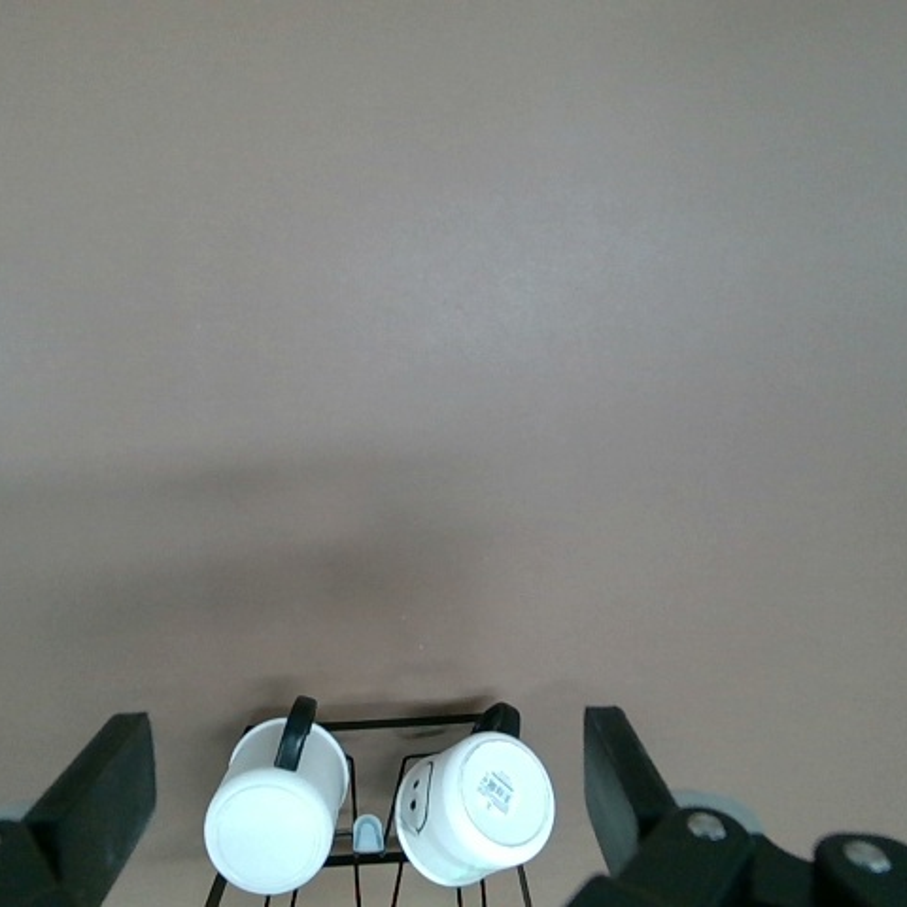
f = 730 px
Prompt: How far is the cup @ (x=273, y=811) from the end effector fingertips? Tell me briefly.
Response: Estimated at 374 mm.

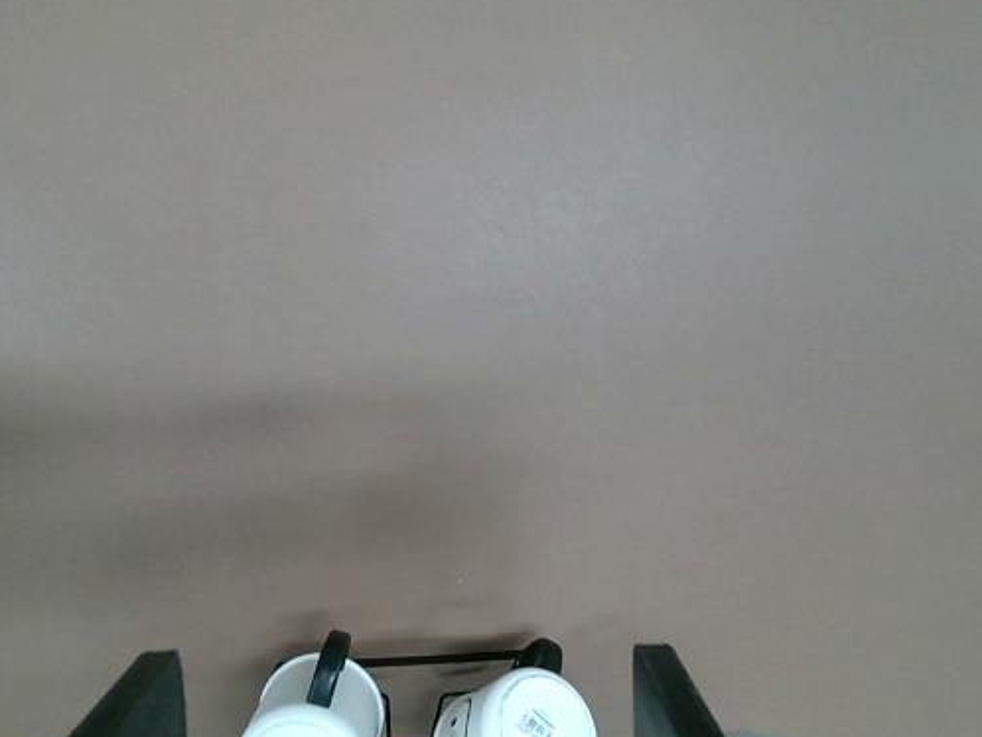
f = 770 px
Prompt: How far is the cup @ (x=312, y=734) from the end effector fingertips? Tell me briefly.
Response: Estimated at 373 mm.

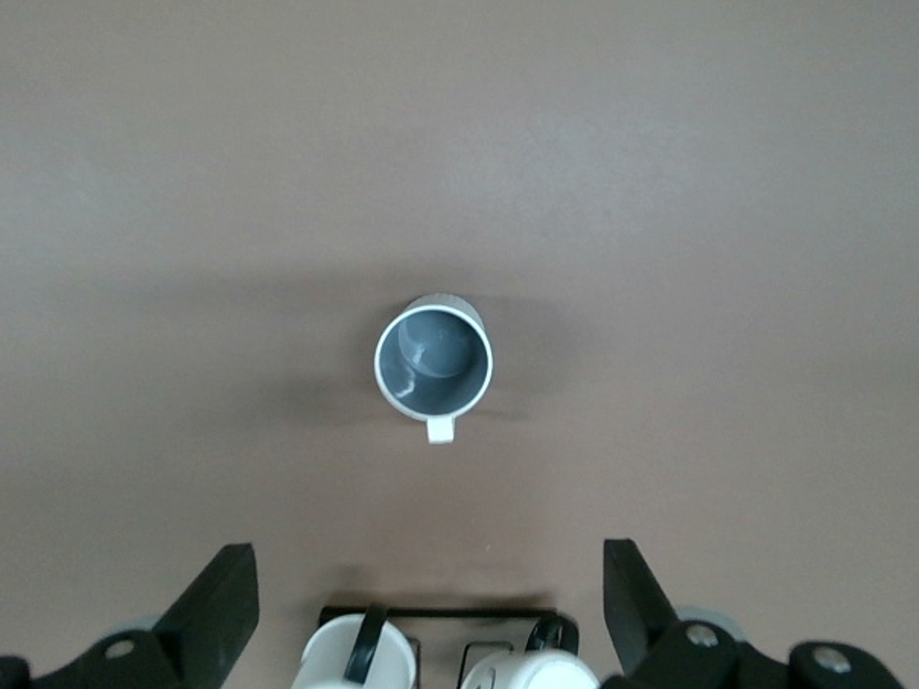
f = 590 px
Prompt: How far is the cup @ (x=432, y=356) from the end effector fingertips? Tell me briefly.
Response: Estimated at 340 mm.

